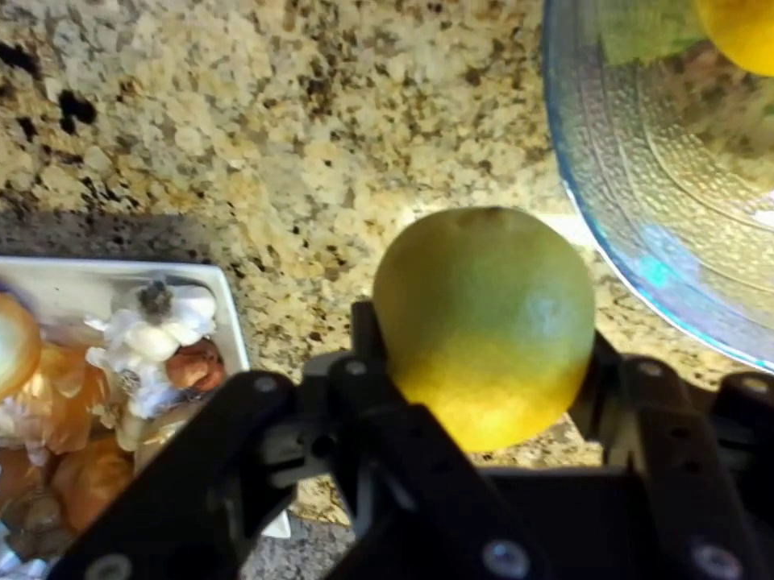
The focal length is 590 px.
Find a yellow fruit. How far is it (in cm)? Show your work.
Position in the image: (482, 284)
Endpoints: (462, 208), (516, 442)
Apparent span = √((516 - 462)² + (442 - 208)²) = 240 px
Real span ≈ 5.7 cm
Distance = focal length · real span / apparent span = 590 · 5.7 / 240 = 14.0 cm
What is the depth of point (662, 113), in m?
0.277
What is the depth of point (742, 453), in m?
0.116
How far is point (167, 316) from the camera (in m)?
0.344
